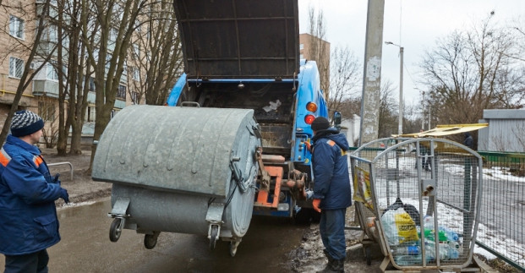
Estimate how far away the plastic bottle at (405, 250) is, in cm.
357.2
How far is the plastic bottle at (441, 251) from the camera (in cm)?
350.8
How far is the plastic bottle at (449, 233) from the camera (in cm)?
362.9
